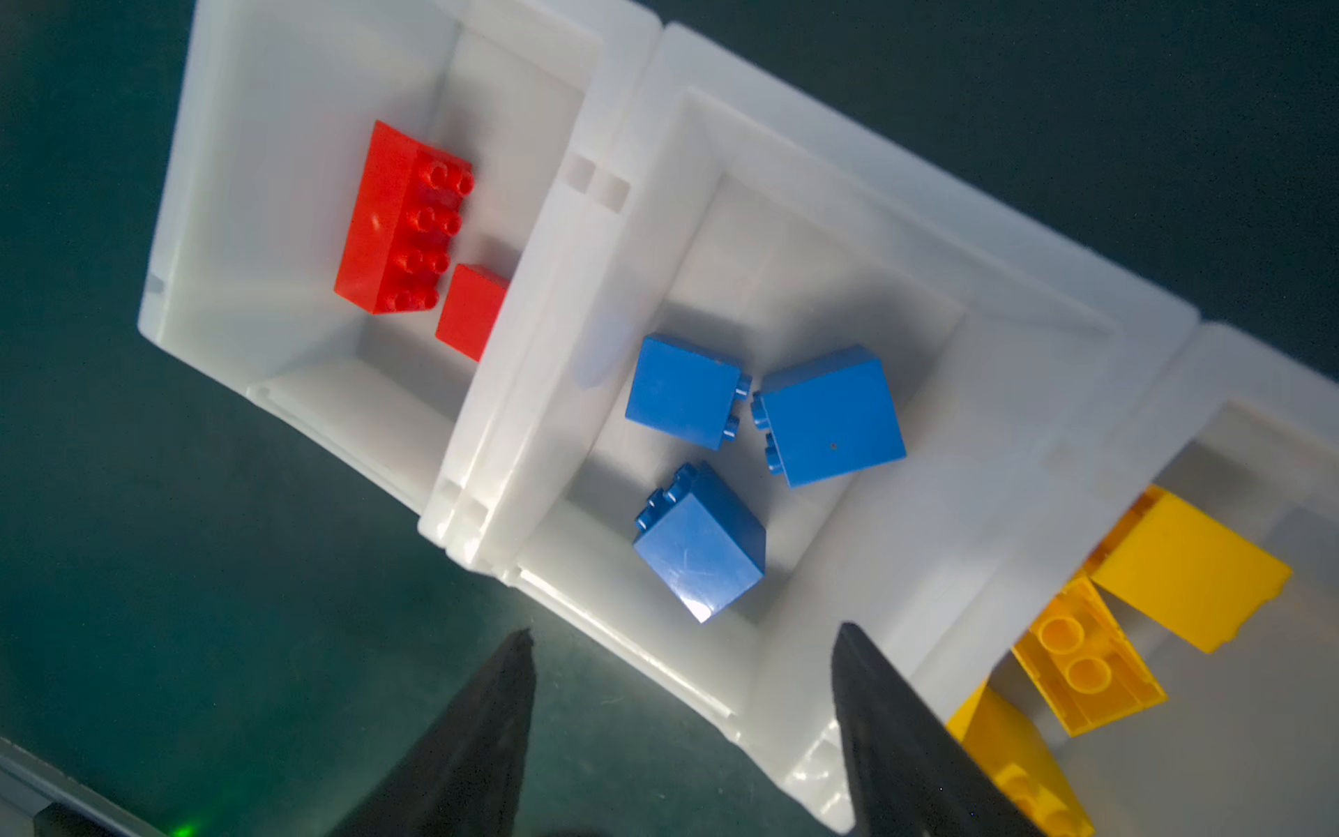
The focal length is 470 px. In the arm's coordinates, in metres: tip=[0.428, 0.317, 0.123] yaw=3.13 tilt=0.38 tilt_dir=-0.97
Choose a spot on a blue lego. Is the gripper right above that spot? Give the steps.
Blue lego: at (825, 413)
Where the gripper would land: (716, 525)
Error right in the picture ≈ 0.035 m
Error up in the picture ≈ 0.039 m
Picture right, in the arm's axes = (cos(yaw), sin(yaw)) = (cos(3.13), sin(3.13)) = (-1.000, 0.012)
Picture up, in the arm's axes = (-sin(yaw), cos(yaw)) = (-0.012, -1.000)
Move = error right · picture right + error up · picture up = 0.035 · (-1.000, 0.012) + 0.039 · (-0.012, -1.000) = (-0.035, -0.039) m
Goal = tip + move = (0.428, 0.317) + (-0.035, -0.039) = (0.393, 0.278) m
Length of the move = √((-0.035)² + (-0.039)²) = 0.052 m
Lined up (within 0.02 m)? 0.052 ≥ 0.02, so no
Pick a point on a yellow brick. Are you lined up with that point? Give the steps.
Yellow brick: at (1183, 568)
Where the gripper would land: (716, 525)
Error right in the picture ≈ 0.138 m
Error up in the picture ≈ 0.000 m
Picture right, in the arm's axes = (cos(yaw), sin(yaw)) = (cos(3.13), sin(3.13)) = (-1.000, 0.012)
Picture up, in the arm's axes = (-sin(yaw), cos(yaw)) = (-0.012, -1.000)
Move = error right · picture right + error up · picture up = 0.138 · (-1.000, 0.012) + 0.000 · (-0.012, -1.000) = (-0.138, 0.002) m
Goal = tip + move = (0.428, 0.317) + (-0.138, 0.002) = (0.290, 0.319) m
Length of the move = √((-0.138)² + 0.002²) = 0.138 m
Lined up (within 0.02 m)? 0.138 ≥ 0.02, so no
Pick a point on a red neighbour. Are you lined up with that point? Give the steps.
Red neighbour: at (415, 184)
Where the gripper would land: (716, 525)
Error right in the picture ≈ -0.115 m
Error up in the picture ≈ 0.114 m
Picture right, in the arm's axes = (cos(yaw), sin(yaw)) = (cos(3.13), sin(3.13)) = (-1.000, 0.012)
Picture up, in the arm's axes = (-sin(yaw), cos(yaw)) = (-0.012, -1.000)
Move = error right · picture right + error up · picture up = -0.115 · (-1.000, 0.012) + 0.114 · (-0.012, -1.000) = (0.114, -0.115) m
Goal = tip + move = (0.428, 0.317) + (0.114, -0.115) = (0.542, 0.202) m
Length of the move = √(0.114² + (-0.115)²) = 0.162 m
Lined up (within 0.02 m)? 0.162 ≥ 0.02, so no
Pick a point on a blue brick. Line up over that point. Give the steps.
Blue brick: at (690, 385)
Where the gripper would land: (716, 525)
Error right in the picture ≈ -0.012 m
Error up in the picture ≈ 0.045 m
Picture right, in the arm's axes = (cos(yaw), sin(yaw)) = (cos(3.13), sin(3.13)) = (-1.000, 0.012)
Picture up, in the arm's axes = (-sin(yaw), cos(yaw)) = (-0.012, -1.000)
Move = error right · picture right + error up · picture up = -0.012 · (-1.000, 0.012) + 0.045 · (-0.012, -1.000) = (0.011, -0.045) m
Goal = tip + move = (0.428, 0.317) + (0.011, -0.045) = (0.439, 0.272) m
Length of the move = √(0.011² + (-0.045)²) = 0.046 m
Lined up already (within 0.02 m)? 0.046 ≥ 0.02, so no
